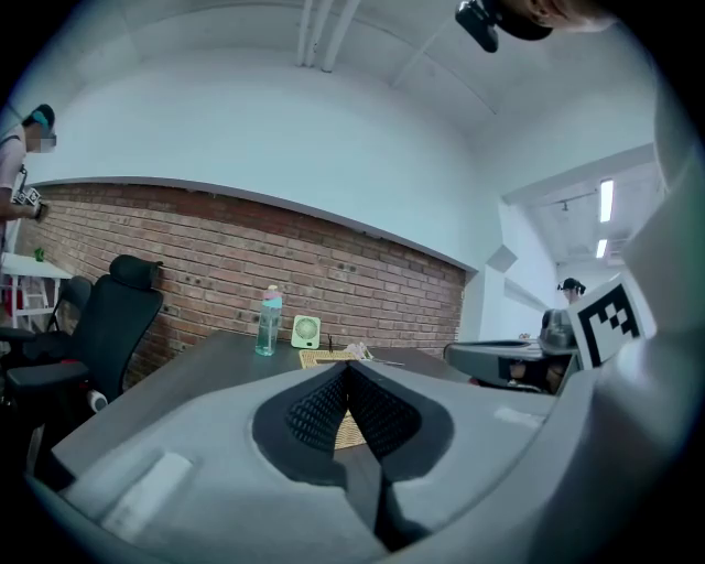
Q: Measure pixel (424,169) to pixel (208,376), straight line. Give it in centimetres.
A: 160.2 cm
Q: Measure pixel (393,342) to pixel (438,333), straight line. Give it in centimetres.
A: 44.3 cm
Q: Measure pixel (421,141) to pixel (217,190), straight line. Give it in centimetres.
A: 148.0 cm
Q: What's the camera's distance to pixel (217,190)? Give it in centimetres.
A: 63.3 cm
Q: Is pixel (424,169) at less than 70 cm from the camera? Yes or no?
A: No
